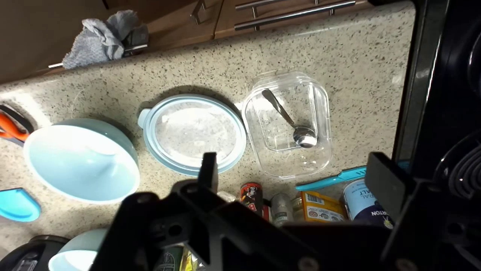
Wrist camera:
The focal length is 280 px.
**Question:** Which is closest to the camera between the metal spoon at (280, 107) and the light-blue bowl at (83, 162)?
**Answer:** the metal spoon

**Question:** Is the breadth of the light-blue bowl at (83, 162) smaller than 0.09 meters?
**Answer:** no

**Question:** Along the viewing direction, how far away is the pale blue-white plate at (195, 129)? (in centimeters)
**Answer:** 50.3 centimeters

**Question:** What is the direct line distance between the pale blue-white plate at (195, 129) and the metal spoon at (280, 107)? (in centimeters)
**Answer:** 17.1 centimeters

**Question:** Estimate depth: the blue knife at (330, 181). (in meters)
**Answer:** 0.584 meters

